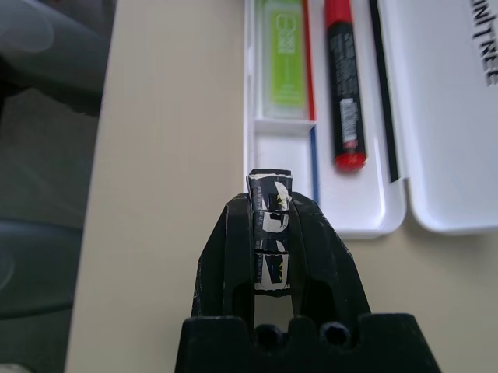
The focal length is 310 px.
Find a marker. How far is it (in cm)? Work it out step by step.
Position in the image: (350, 153)
Endpoints: (330, 86), (358, 84)
Size in the image = sqrt((358 - 330)^2 + (86 - 84)^2) = 28 px
Physical size ≈ 1.6 cm
Distance = focal length * physical size / size in the image = 310 * 1.6 / 28 = 17.7 cm
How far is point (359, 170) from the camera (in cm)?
17.9
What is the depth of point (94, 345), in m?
0.14
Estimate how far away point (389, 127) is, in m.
0.18
